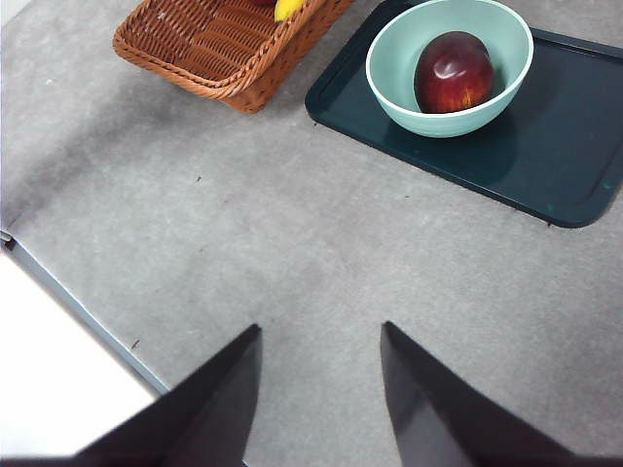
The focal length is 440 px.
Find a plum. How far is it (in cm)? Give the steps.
Position in the image: (454, 72)
Edges: (416, 72), (493, 72)
Size in pixels = 493 - 416 = 77 px
Actual size: about 5.5 cm
Distance = focal length * actual size / size in pixels = 440 * 5.5 / 77 = 31.4 cm
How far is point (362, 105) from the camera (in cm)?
40.2
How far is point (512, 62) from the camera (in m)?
0.333
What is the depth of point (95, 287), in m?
0.394
